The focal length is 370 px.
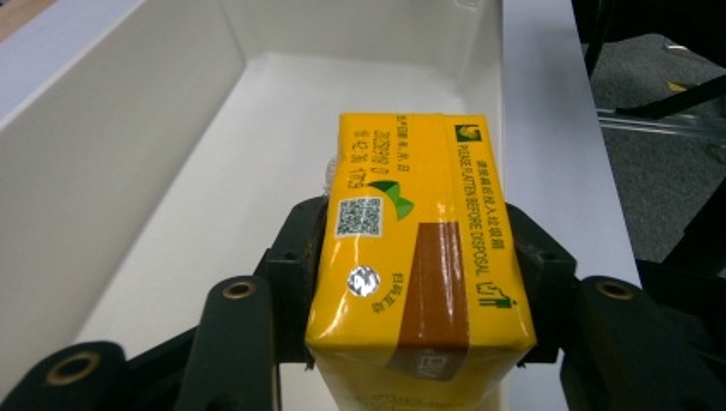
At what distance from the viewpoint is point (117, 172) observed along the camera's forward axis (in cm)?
19.0

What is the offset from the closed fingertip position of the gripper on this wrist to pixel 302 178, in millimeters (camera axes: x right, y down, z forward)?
(-47, -24, 112)

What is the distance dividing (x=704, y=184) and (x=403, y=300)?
1.354 metres

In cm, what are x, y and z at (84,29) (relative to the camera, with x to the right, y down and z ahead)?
(-25.4, -16.0, 33.6)

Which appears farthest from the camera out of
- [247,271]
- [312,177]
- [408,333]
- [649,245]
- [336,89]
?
[649,245]

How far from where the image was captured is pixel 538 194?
0.216m

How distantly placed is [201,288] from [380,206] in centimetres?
14.8

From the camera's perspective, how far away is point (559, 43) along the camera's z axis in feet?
0.990

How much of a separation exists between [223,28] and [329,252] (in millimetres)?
259

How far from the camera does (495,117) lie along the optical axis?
218mm

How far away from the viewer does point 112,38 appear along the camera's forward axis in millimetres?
183

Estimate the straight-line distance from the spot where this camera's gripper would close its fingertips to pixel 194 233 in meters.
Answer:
0.138

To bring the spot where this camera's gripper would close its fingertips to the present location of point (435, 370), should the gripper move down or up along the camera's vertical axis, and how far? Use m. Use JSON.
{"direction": "down", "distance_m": 0.022}

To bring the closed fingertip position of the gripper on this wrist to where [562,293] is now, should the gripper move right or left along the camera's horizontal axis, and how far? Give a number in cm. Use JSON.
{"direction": "right", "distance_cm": 2.7}

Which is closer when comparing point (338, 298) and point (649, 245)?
point (338, 298)

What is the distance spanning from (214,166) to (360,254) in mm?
194

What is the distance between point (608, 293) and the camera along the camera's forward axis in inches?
2.50

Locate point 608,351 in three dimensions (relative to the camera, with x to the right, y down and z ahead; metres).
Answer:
(0.035, 0.021, 0.053)

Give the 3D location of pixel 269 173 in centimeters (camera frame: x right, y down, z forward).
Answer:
(-5.8, -2.0, 22.9)

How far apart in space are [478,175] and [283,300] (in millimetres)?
46

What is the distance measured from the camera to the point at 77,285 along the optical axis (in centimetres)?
17.3

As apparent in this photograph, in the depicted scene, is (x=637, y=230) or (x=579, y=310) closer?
(x=579, y=310)

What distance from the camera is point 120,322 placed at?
177 mm

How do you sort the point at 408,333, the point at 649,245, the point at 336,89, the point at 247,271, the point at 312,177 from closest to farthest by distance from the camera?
the point at 408,333 → the point at 247,271 → the point at 312,177 → the point at 336,89 → the point at 649,245

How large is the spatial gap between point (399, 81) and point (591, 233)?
16.3cm

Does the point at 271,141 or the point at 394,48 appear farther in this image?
the point at 394,48

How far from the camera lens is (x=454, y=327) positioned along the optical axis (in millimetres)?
60
